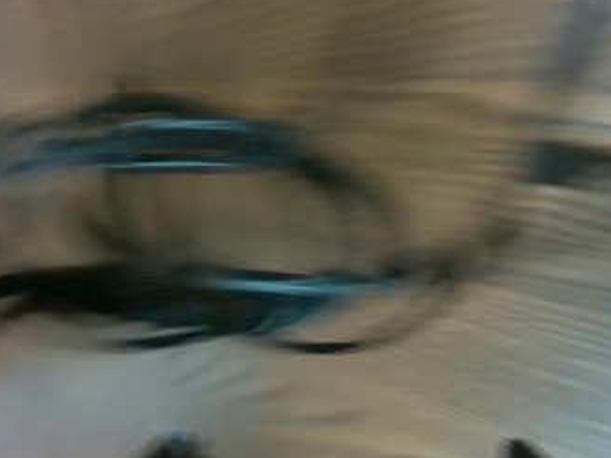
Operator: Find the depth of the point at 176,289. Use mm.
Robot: 399 millimetres or so.
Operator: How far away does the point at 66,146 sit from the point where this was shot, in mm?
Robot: About 471 millimetres from the camera.
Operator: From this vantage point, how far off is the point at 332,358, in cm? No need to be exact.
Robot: 31 centimetres or so.
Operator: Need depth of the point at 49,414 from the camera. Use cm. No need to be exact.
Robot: Maybe 55 centimetres.
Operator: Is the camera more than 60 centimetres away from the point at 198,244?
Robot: No
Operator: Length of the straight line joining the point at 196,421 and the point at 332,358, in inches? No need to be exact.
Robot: Somewhere around 5 inches.
